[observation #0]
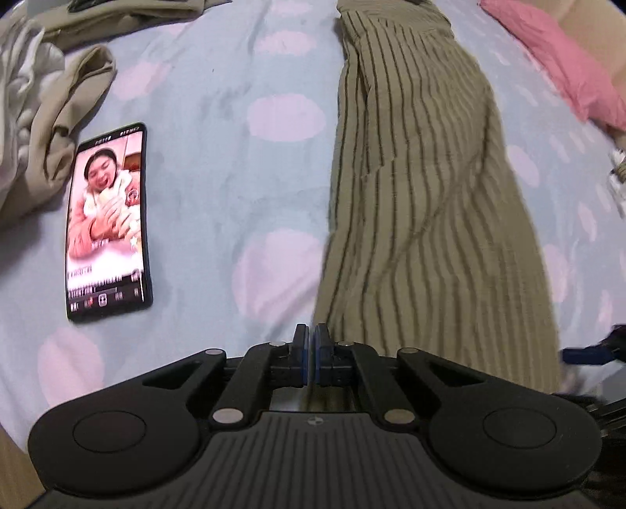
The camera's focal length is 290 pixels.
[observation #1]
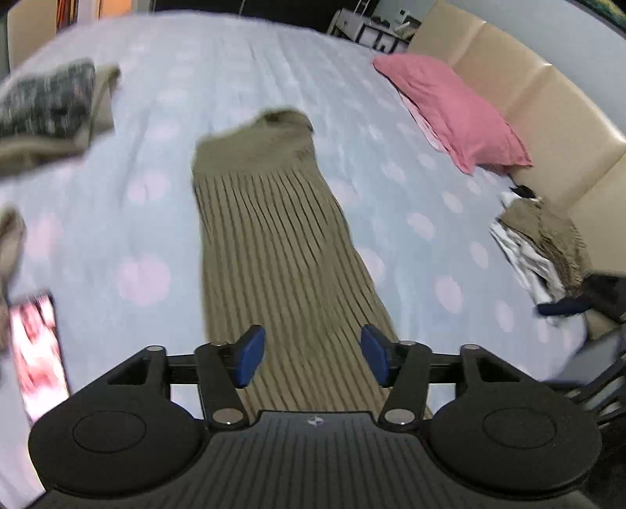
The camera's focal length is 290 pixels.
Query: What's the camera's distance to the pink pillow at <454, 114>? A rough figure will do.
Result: Around 29 inches.
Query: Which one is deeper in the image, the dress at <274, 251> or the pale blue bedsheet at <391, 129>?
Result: The pale blue bedsheet, by depth.
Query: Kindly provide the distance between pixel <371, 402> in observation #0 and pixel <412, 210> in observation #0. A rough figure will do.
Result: Roughly 6 inches in a straight line.
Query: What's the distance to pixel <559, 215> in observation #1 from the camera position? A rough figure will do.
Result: Somewhere near 21 inches.
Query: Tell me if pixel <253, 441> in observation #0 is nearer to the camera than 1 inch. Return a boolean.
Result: false
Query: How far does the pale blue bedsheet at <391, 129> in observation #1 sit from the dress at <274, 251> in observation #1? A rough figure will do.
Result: About 21 inches.
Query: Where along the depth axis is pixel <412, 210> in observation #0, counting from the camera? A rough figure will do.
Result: The depth is 7 inches.
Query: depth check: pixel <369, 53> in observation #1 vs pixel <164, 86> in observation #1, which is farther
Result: The farther one is pixel <369, 53> in observation #1.
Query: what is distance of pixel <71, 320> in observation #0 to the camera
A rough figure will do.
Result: About 6 inches from the camera.
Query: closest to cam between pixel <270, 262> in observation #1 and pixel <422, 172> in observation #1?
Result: That would be pixel <270, 262> in observation #1.
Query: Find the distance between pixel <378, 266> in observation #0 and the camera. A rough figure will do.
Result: I'd estimate 7 inches.
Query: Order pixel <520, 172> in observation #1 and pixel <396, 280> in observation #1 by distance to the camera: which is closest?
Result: Pixel <396, 280> in observation #1 sits closer.
